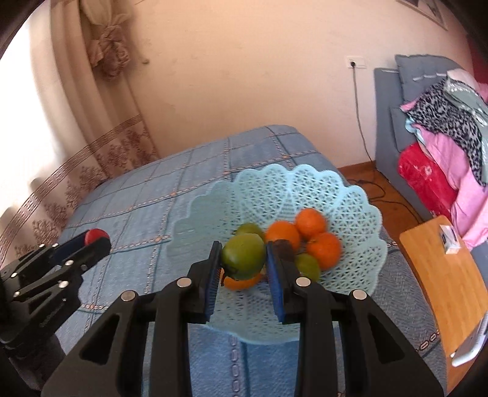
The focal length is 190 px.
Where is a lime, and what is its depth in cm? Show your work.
Location: (246, 228)
Opposite edges: (238, 227), (263, 233)
Size in pixels = √((263 - 238)² + (233 - 227)²) = 26 px
Actual size ≈ 2.8 cm
Distance from the camera = focal length × actual size / size in pixels = 190 × 2.8 / 26 = 20.5 cm
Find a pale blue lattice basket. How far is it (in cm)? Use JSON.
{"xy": [268, 194], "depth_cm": 25.5}
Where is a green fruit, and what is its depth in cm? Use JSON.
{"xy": [244, 253], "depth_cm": 10.6}
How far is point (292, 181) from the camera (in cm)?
24.5
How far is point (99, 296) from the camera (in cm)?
21.3
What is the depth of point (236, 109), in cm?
110.4
